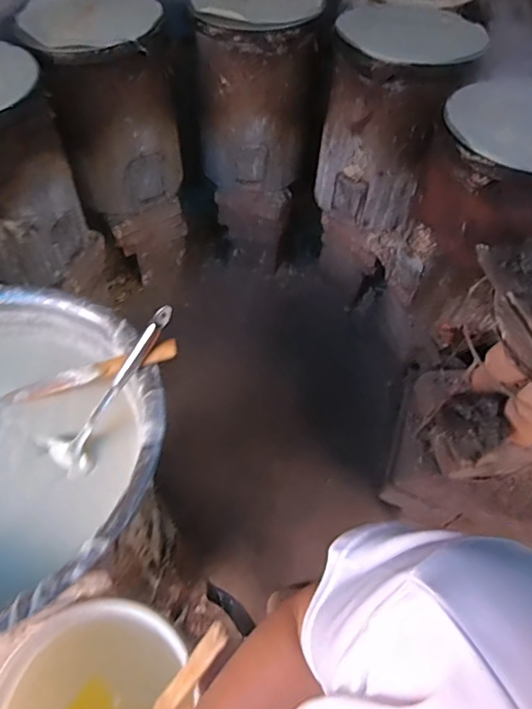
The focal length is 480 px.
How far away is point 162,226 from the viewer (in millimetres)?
1578

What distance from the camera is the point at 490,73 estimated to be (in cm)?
104.9

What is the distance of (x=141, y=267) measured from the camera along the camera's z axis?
173.6 cm

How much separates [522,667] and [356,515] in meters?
1.25

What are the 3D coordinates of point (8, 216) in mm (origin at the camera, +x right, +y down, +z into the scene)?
(-626, -337, 1101)

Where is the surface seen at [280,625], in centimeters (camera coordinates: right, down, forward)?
(1.0, 20.5, 37.0)

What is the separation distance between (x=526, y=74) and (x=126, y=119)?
0.96 meters

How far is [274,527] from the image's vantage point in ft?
4.52

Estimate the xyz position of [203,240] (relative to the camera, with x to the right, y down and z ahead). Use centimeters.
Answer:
(-24.0, -43.2, 177.7)

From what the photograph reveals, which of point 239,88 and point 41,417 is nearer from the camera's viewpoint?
point 41,417

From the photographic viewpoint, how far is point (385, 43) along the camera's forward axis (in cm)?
120.3

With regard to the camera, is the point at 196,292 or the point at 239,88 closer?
the point at 239,88

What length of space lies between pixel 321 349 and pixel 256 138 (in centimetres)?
75.3

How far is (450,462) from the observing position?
44.98 inches

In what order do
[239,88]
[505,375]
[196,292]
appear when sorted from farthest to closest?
1. [196,292]
2. [239,88]
3. [505,375]

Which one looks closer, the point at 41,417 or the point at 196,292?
the point at 41,417

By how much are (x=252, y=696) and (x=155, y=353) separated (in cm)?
47.7

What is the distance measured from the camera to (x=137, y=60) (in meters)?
1.18

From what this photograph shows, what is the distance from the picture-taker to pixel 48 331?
2.749ft

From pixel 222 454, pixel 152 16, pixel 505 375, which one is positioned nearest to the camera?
pixel 505 375

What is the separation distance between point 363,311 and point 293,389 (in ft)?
1.22

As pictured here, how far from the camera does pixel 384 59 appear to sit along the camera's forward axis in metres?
1.15

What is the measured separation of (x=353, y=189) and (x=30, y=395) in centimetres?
110.3
